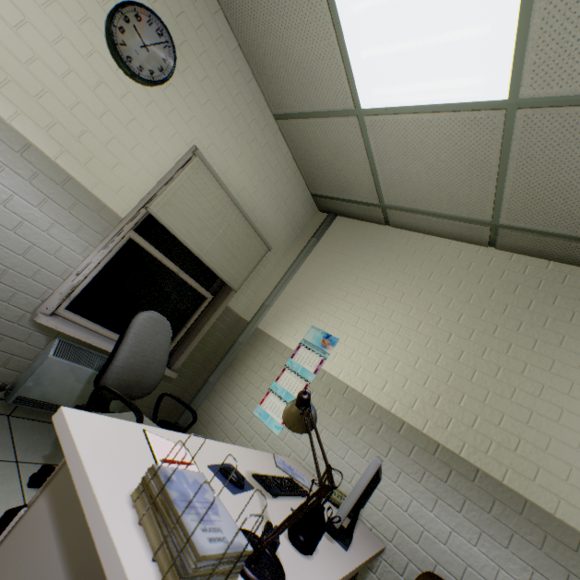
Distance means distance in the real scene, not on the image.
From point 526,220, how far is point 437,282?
2.55ft

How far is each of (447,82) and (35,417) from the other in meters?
3.67

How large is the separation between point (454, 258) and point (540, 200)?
0.81 meters

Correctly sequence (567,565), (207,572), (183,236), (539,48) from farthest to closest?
(183,236), (567,565), (539,48), (207,572)

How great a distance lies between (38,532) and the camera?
85cm

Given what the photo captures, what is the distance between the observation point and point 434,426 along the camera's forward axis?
6.94 ft

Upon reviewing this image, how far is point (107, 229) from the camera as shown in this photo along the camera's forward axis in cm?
221

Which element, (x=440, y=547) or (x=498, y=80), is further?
(x=440, y=547)

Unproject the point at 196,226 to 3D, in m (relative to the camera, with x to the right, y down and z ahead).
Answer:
(-0.84, -0.57, 2.65)

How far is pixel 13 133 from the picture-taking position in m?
1.70

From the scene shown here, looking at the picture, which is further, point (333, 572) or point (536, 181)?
point (536, 181)

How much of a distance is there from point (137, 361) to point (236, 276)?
1496 mm

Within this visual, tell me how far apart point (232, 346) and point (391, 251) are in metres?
1.97

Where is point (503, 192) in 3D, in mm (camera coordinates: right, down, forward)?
(1543, -708, 2130)

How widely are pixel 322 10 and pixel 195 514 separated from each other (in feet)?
8.48

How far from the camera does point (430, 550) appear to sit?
5.91ft

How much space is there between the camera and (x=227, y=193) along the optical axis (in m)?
2.74

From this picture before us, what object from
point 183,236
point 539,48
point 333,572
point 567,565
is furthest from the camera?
point 183,236

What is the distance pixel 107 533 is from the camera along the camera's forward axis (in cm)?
67

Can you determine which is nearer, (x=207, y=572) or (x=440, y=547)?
(x=207, y=572)

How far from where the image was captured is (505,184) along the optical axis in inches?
81.0

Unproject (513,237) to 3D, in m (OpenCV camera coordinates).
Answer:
(1.81, -0.43, 2.39)

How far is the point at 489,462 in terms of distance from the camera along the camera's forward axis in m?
1.89
